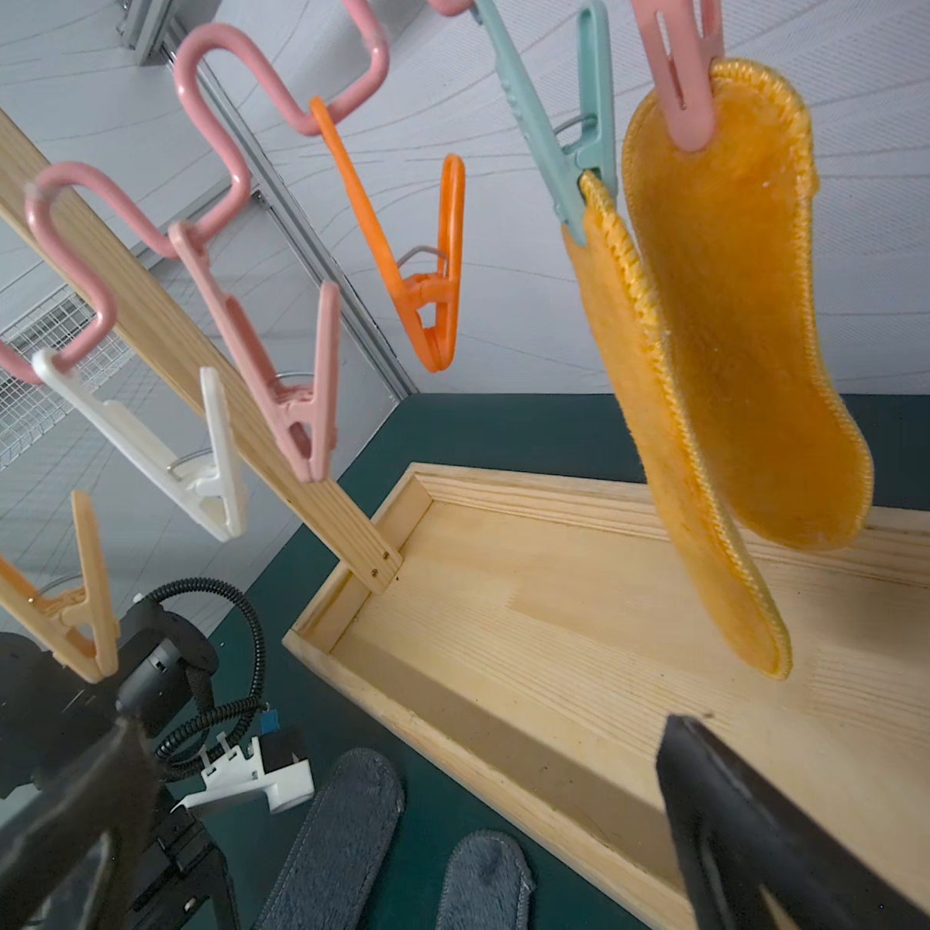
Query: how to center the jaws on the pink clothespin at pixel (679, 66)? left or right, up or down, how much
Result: right by 79mm, up by 114mm
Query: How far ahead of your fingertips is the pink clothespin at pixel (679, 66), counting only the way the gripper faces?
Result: 119mm
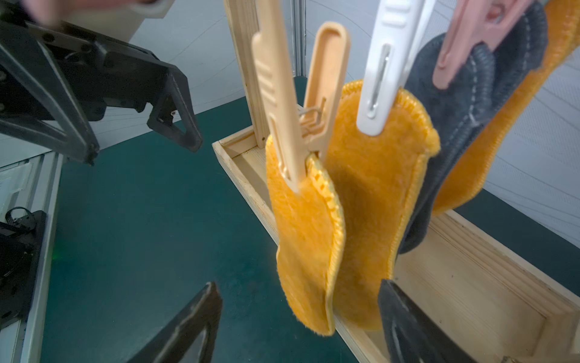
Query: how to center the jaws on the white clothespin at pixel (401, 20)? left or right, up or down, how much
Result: right by 35mm, up by 101mm
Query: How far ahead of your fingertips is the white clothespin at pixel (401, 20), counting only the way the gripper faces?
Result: 23mm
